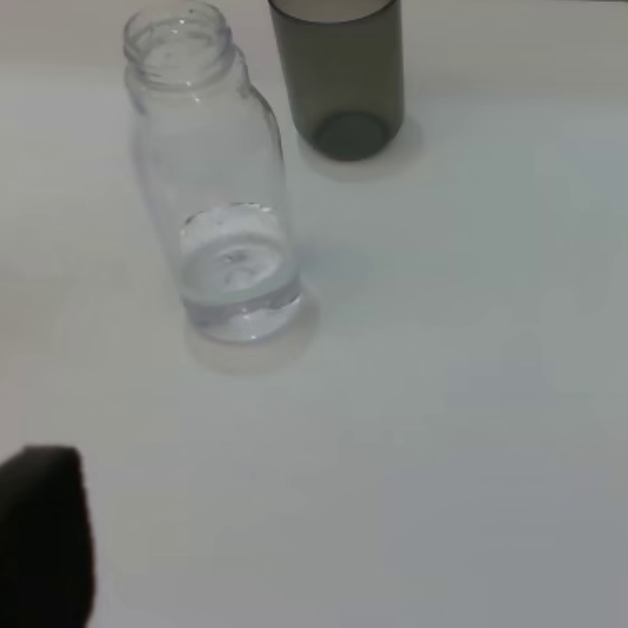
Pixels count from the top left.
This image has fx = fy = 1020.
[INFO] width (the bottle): 2.2 in
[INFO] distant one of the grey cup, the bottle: the grey cup
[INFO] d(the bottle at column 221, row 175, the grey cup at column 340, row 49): 4.7 in
